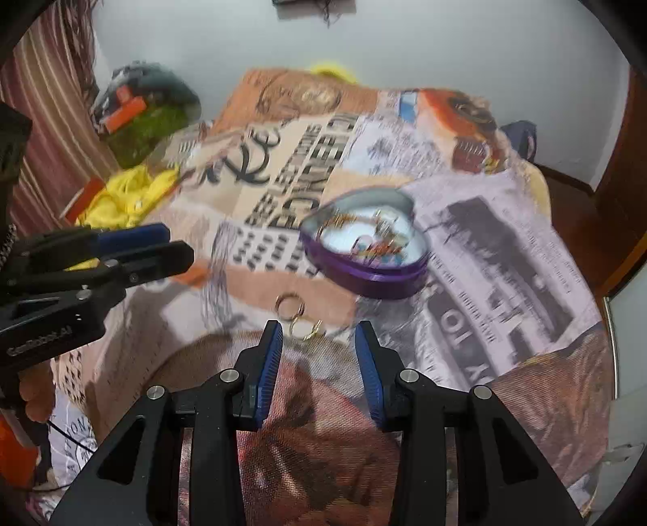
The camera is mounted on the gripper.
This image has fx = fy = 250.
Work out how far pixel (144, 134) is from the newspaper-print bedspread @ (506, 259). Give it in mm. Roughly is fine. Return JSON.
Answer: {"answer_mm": 1719}
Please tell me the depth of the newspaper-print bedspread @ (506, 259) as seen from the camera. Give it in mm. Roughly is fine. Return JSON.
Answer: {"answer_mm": 172}
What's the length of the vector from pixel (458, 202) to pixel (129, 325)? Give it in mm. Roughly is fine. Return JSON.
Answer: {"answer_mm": 338}
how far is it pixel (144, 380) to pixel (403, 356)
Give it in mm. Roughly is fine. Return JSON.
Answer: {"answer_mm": 181}
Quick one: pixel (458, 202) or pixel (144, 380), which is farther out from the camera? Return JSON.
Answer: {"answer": "pixel (458, 202)"}
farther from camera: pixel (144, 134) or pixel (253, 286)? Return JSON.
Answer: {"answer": "pixel (144, 134)"}
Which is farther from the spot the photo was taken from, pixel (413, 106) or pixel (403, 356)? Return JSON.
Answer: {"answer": "pixel (413, 106)"}
